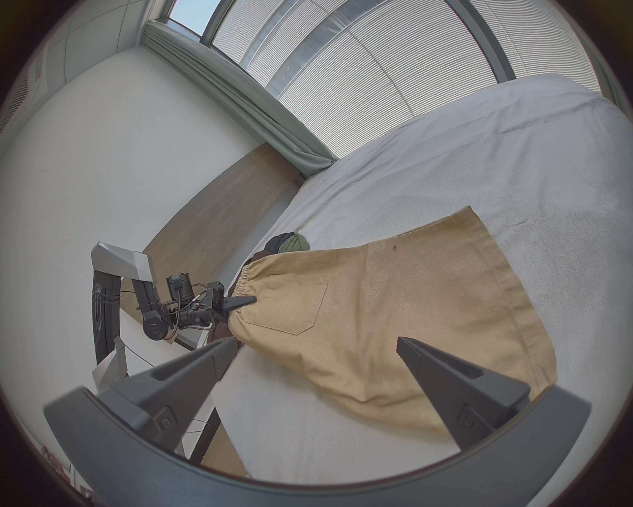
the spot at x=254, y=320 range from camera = 25.7 cm.
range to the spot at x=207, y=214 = 88.2 cm.
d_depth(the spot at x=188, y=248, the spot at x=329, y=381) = 62.5 cm.
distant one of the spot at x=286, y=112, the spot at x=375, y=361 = The spot at x=286, y=112.
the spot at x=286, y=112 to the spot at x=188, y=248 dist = 108.1 cm.
